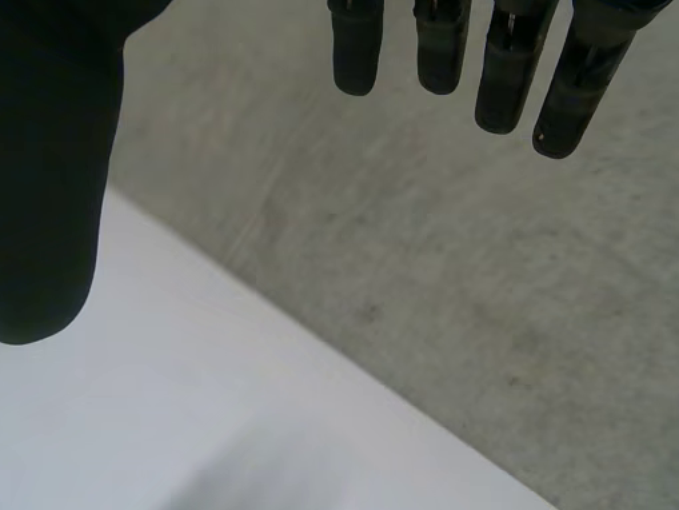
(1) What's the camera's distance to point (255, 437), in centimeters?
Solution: ~47.2 cm.
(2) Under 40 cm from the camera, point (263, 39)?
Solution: No.
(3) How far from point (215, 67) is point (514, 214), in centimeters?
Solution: ~43.8 cm.
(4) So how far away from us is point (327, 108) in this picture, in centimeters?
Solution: ~68.2 cm.
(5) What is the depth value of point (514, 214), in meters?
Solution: ~0.634 m.
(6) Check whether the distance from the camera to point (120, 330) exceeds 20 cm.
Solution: Yes.
